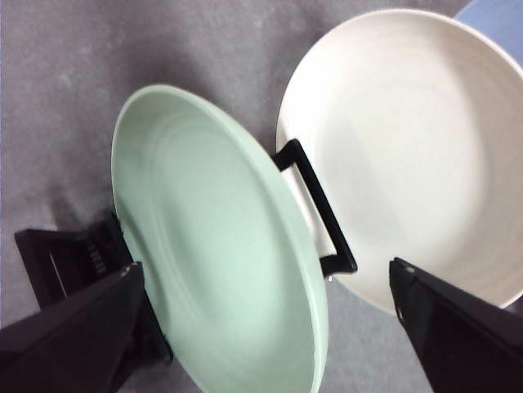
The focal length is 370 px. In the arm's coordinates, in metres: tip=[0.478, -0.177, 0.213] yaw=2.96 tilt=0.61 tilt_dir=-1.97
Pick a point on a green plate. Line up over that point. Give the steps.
Green plate: pixel (213, 255)
Spot straight below the gripper: (244, 277)
Error right in the picture ≈ -0.018 m
Error up in the picture ≈ 0.015 m
Picture right, in the arm's axes = (cos(yaw), sin(yaw)) = (cos(2.96), sin(2.96)) = (-0.984, 0.181)
Picture up, in the arm's axes = (-sin(yaw), cos(yaw)) = (-0.181, -0.984)
Move = error right * picture right + error up * picture up = -0.018 * (-0.984, 0.181) + 0.015 * (-0.181, -0.984) = (0.015, -0.018) m
Target = tip + move = (0.478, -0.177) + (0.015, -0.018) = (0.493, -0.195) m
Length of the move = sqrt(0.015^2 + (-0.018)^2) = 0.023 m
Already lined up (within 0.02 m)? 0.023 >= 0.02, so no
